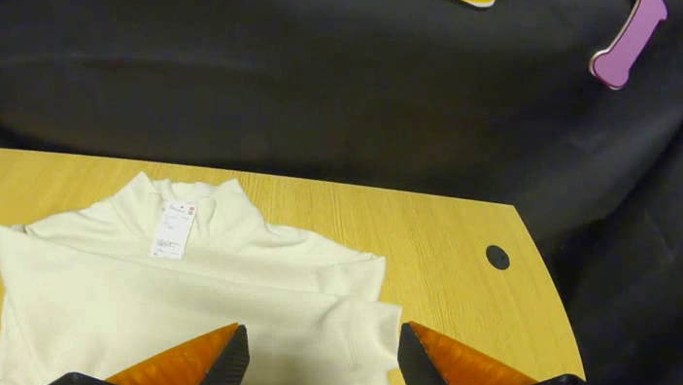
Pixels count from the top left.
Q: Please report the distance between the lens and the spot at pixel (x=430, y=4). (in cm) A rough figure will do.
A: Approx. 27cm
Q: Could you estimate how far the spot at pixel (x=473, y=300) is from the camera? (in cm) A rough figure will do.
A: Approx. 40cm
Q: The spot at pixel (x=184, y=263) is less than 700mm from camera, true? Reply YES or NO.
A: YES
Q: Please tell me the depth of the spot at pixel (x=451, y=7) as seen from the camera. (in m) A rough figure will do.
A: Approx. 0.27m
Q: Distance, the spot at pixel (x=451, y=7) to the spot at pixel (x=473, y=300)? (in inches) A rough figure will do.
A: Approx. 17in
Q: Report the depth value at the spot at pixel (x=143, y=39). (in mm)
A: Approx. 229mm
